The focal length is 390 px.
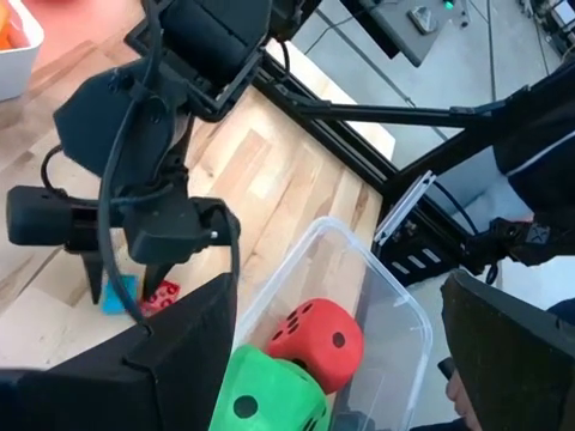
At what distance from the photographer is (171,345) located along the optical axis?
67mm

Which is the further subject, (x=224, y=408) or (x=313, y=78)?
(x=313, y=78)

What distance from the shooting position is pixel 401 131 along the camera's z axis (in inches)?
34.43

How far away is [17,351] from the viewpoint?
333 mm

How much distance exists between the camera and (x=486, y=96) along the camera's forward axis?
12.207 feet

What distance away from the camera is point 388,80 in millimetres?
2652

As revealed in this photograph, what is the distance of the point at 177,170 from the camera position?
0.32 m

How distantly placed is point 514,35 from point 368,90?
13.985ft

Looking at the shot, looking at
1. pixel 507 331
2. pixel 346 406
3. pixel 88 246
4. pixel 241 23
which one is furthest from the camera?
pixel 346 406

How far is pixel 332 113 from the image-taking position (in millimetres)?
639

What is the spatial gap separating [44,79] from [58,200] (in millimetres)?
223

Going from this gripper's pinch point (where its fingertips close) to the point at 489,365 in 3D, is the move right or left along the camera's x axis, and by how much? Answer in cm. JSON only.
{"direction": "right", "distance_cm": 2.8}

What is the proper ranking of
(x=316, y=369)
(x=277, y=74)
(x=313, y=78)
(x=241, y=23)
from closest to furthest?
1. (x=241, y=23)
2. (x=316, y=369)
3. (x=277, y=74)
4. (x=313, y=78)

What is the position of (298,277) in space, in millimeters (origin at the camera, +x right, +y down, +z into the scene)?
(16, 84, 529)

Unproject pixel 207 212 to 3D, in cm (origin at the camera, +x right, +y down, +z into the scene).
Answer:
(-7.0, -0.3, 34.6)

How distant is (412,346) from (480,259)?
44.9 centimetres

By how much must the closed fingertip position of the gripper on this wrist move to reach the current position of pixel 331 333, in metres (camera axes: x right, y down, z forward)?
(0.032, 0.104, 0.297)

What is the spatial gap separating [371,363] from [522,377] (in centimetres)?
41.9

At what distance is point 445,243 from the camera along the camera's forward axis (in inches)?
30.07

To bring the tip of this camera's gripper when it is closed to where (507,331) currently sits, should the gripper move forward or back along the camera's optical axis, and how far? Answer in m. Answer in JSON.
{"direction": "back", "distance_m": 0.036}

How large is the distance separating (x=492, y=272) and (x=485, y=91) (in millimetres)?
3617

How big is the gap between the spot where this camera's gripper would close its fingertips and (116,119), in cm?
18.2

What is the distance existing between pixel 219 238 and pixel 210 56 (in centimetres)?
16.9

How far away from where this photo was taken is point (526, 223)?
694 millimetres

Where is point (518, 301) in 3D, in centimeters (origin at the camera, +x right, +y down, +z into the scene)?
(5.0, 1.9, 8.1)

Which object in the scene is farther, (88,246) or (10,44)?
(10,44)

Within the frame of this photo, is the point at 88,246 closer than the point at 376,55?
Yes
